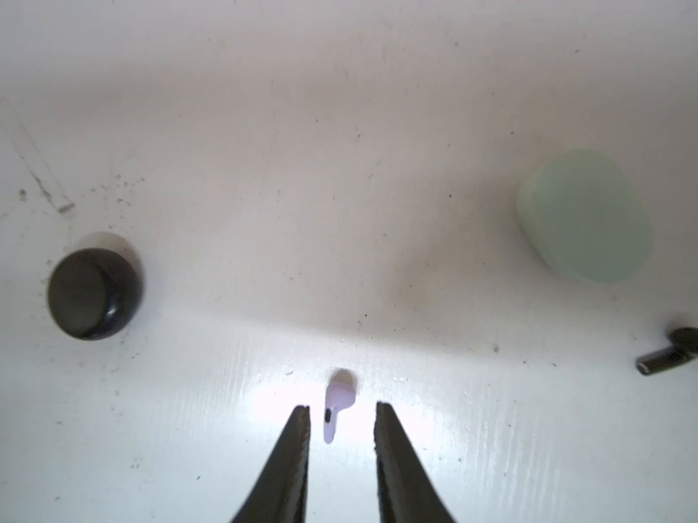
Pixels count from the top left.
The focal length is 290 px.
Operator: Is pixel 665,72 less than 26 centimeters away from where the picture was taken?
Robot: Yes.
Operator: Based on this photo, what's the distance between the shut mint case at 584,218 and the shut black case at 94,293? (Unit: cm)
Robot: Around 25 centimeters.
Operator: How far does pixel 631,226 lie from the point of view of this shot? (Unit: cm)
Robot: Around 13 centimeters.
